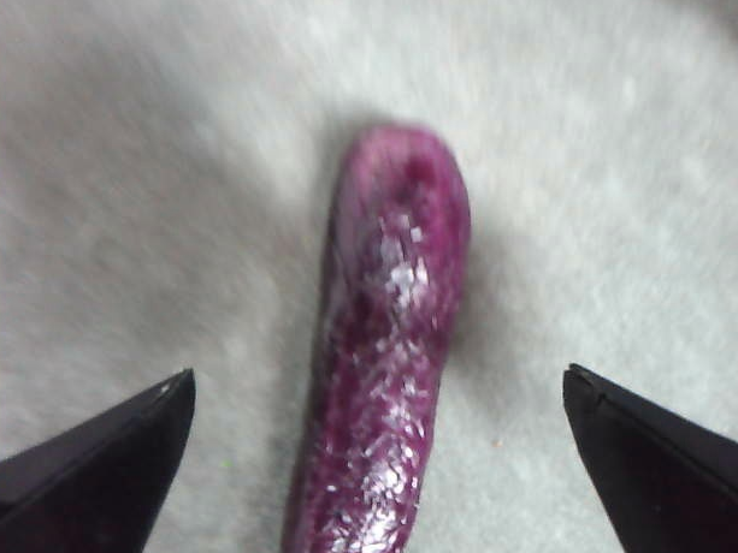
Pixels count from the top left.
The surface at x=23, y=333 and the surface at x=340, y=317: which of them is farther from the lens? the surface at x=23, y=333
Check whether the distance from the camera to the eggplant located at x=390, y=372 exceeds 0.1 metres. yes
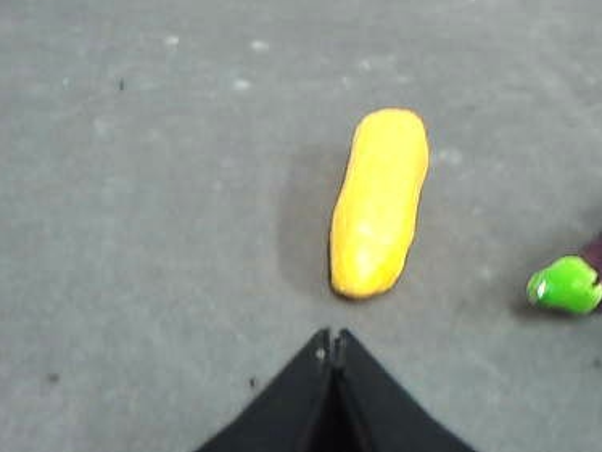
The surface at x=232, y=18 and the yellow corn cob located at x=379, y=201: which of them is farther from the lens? the surface at x=232, y=18
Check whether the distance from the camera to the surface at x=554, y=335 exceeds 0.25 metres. yes
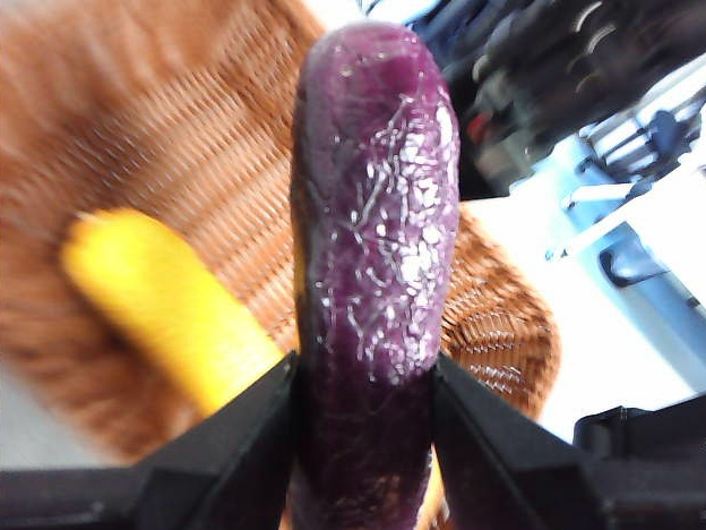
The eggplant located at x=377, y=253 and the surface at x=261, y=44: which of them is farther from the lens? the surface at x=261, y=44
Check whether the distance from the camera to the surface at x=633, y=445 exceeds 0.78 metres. no
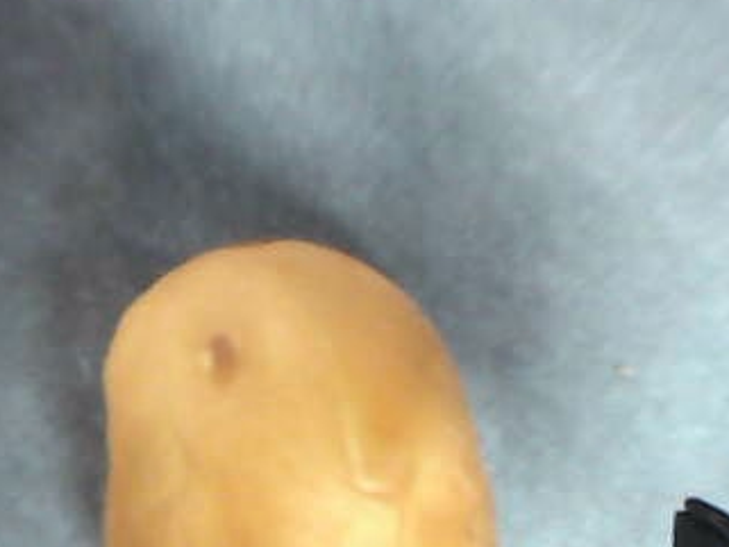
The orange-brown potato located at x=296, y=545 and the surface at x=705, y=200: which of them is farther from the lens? the surface at x=705, y=200
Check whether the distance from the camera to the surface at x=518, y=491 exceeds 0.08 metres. yes
